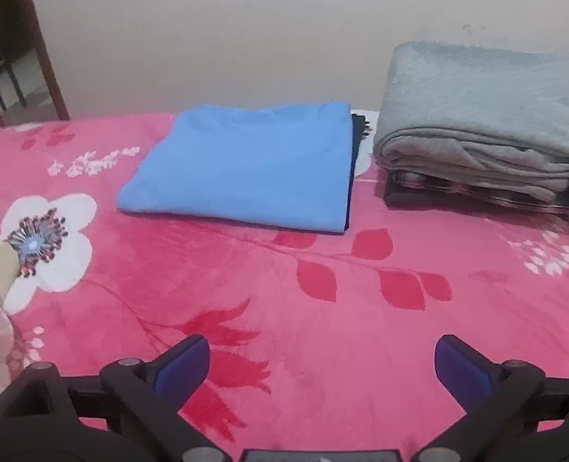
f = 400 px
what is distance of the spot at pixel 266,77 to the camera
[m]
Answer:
Roughly 1.243 m.
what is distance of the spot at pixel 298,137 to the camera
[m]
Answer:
Roughly 0.558 m.
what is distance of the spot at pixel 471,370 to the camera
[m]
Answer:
Roughly 0.101 m.
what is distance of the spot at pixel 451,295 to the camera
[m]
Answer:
Roughly 0.327 m.
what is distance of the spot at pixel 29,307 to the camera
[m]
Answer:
Roughly 0.386 m.
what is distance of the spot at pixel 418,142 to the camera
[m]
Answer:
Roughly 0.373 m.
